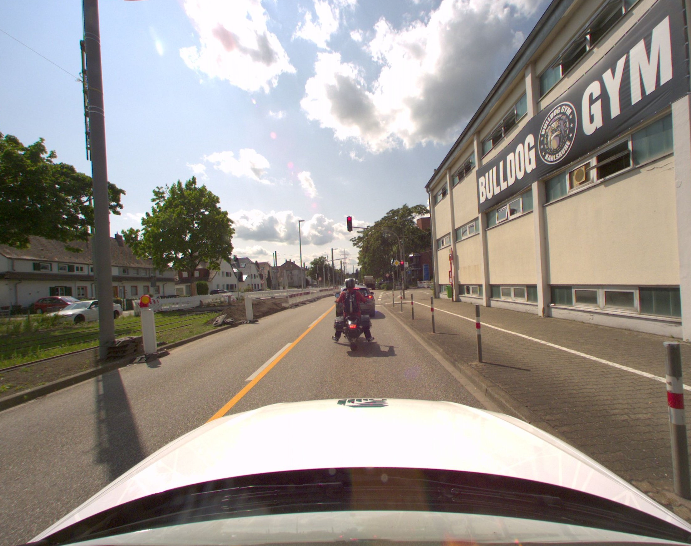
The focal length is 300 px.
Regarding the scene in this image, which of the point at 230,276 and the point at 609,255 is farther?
the point at 230,276

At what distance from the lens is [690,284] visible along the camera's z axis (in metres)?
4.99

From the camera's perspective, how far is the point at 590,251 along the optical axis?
7400 mm

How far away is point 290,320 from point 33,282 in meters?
34.9

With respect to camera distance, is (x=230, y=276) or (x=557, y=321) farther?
(x=230, y=276)

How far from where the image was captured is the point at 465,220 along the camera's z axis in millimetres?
15951

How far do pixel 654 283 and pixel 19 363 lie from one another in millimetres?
14291

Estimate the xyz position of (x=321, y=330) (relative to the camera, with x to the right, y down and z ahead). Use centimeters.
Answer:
(-79, 188, 993)

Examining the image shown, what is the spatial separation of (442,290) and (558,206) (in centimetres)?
1322

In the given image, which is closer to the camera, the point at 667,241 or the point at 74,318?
the point at 667,241

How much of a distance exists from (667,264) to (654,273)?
12.1 inches

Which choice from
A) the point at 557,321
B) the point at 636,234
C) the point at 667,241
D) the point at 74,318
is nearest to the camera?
the point at 667,241

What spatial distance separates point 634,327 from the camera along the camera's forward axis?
6.22 metres

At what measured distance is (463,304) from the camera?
50.2 feet

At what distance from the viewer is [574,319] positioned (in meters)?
8.06

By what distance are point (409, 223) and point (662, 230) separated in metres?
52.7

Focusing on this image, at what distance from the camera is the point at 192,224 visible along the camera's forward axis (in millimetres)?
29350

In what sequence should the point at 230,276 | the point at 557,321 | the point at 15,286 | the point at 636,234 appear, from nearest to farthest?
the point at 636,234 < the point at 557,321 < the point at 15,286 < the point at 230,276

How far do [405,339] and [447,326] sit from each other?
6.05 ft

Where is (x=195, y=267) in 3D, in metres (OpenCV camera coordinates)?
(-14.71, -0.51, 30.51)

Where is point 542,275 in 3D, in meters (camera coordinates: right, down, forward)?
(6.18, 0.08, 9.24)

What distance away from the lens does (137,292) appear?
1836 inches

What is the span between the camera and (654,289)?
5833 millimetres
